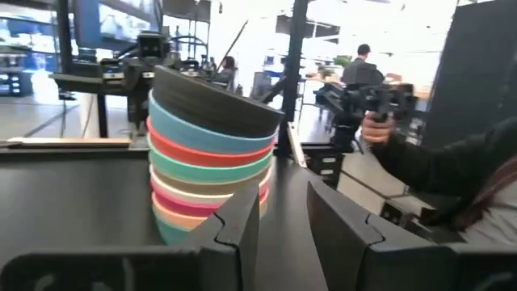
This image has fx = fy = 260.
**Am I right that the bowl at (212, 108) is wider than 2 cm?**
yes

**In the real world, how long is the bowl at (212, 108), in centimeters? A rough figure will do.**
approx. 13 cm

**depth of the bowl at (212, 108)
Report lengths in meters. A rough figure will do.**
approx. 0.25 m

